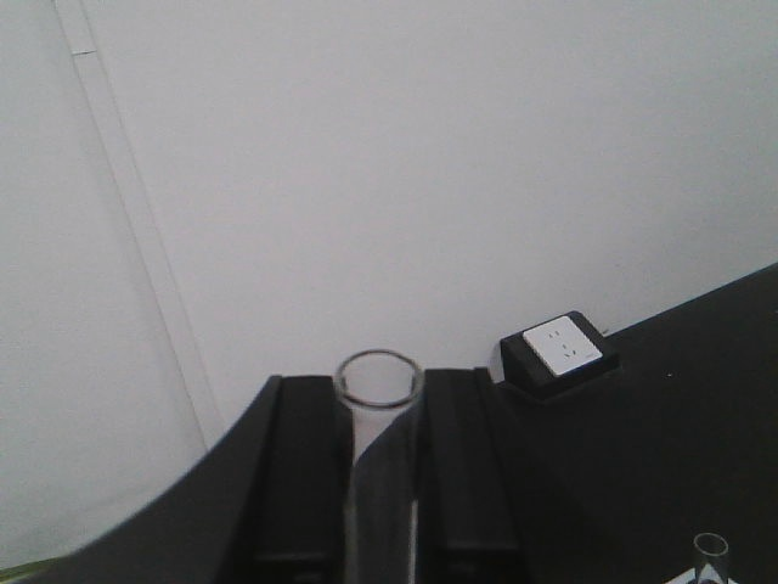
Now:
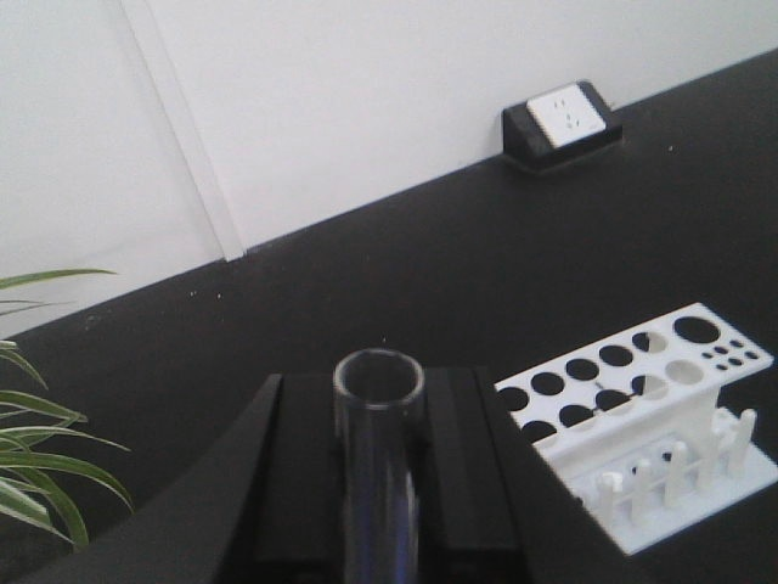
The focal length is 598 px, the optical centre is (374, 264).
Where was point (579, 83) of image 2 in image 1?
[570, 314]
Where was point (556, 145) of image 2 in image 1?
[556, 374]
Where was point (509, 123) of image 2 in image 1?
[508, 353]
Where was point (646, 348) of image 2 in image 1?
out of view
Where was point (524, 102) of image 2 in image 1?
[520, 334]
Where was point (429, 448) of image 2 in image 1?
on the gripper
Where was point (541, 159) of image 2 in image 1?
[543, 388]
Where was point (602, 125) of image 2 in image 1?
[598, 354]
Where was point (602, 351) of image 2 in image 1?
out of view
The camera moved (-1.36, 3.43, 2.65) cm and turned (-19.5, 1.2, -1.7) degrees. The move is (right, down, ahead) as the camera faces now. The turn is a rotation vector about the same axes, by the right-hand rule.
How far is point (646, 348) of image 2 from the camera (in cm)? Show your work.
Same point in image 1: out of view, so can't triangulate
Depth ≈ 51.0 cm
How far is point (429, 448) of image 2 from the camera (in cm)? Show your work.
Same point in image 1: it moves with the camera, so can't triangulate
Depth ≈ 9.8 cm
